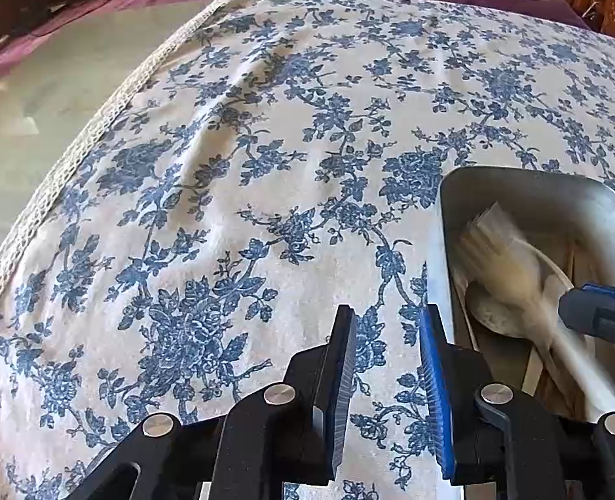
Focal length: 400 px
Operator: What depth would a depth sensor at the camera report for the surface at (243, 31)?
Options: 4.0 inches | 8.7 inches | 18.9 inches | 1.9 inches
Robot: 18.9 inches
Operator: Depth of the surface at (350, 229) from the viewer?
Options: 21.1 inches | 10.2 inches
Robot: 10.2 inches
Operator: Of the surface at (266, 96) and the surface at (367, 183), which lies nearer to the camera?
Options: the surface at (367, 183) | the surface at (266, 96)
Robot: the surface at (367, 183)
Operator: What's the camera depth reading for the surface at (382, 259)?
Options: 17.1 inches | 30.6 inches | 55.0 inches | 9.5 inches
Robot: 9.5 inches
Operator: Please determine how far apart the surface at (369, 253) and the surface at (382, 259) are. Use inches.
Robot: 0.3 inches
